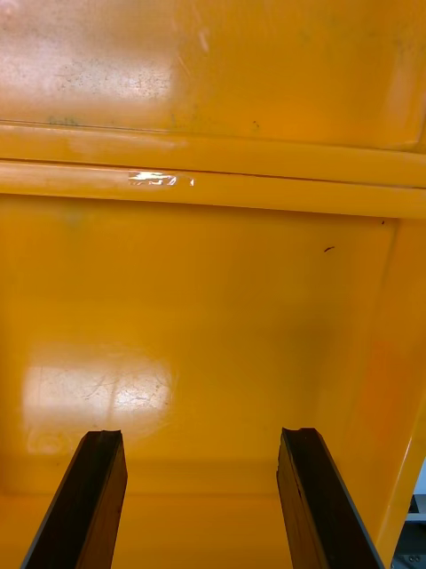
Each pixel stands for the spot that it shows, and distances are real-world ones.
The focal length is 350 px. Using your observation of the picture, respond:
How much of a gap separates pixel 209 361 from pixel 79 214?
0.143 meters

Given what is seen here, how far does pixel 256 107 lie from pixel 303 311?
14.5cm

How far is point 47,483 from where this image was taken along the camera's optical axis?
30.4 cm

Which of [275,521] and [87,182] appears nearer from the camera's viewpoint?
[87,182]

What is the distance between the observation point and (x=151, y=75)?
20.8 cm

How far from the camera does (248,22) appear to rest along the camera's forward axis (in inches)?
7.90

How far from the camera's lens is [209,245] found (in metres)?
0.241

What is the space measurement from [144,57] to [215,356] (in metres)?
0.207

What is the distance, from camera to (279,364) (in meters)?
0.275

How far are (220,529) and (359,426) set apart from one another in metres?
0.151

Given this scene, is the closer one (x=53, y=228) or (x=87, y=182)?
(x=87, y=182)

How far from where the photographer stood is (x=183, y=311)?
256 mm

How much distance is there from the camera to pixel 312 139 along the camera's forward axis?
0.731 ft

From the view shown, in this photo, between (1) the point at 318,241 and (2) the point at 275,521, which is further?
(2) the point at 275,521

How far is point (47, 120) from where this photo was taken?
0.699 ft

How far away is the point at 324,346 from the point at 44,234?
22.0 cm

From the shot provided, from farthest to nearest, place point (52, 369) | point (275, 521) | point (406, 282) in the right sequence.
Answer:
point (275, 521), point (52, 369), point (406, 282)

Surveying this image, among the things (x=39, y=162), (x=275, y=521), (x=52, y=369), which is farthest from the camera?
(x=275, y=521)

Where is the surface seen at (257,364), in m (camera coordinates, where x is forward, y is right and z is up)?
(0.274, 0.042, -0.069)

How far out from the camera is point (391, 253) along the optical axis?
9.78 inches

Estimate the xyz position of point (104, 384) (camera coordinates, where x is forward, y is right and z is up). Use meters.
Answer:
(0.274, -0.079, -0.085)

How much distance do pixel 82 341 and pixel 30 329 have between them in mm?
38

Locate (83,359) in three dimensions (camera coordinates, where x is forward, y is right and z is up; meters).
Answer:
(0.266, -0.092, -0.064)
